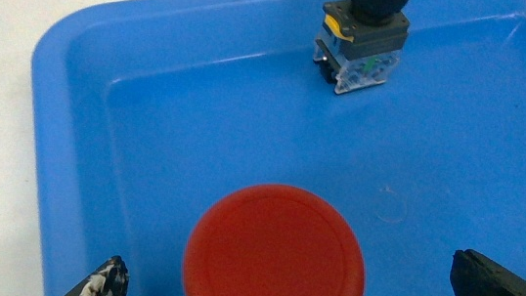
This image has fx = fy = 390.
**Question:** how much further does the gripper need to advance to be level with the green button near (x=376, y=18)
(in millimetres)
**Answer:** The green button near (x=376, y=18) is 115 mm ahead.

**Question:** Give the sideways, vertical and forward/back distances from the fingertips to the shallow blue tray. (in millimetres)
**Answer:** Move 87 mm left, 12 mm up and 62 mm forward.

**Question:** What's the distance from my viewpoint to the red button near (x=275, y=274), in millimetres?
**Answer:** Roughly 80 mm from the viewpoint.

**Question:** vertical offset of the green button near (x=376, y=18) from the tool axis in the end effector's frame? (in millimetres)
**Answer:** For the arm to point straight at the green button near (x=376, y=18), its up/down shift in the gripper's frame is 44 mm up.

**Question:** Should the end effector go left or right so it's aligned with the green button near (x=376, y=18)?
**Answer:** right

